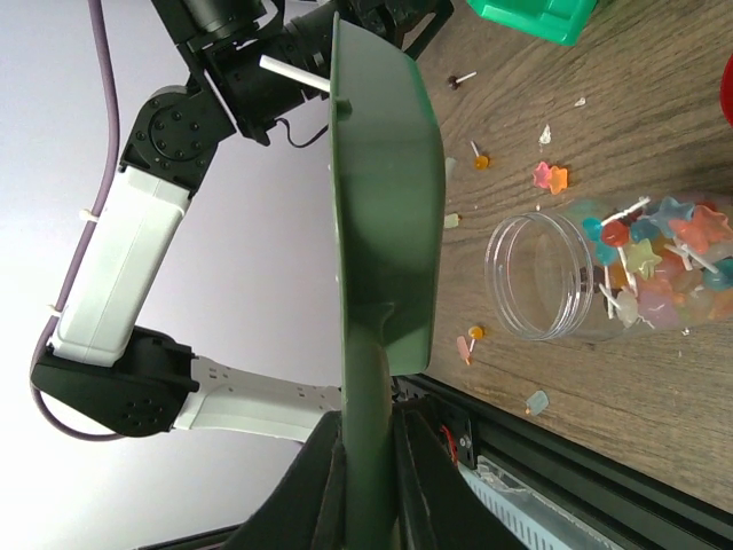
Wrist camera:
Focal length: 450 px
Relative to the camera, the surface at (357,127) sits at a depth of 9 cm.
The camera sees the surface at (699,305) at a depth of 22 cm.
From the look of it, the candies at (655,254) are 21 cm from the camera.
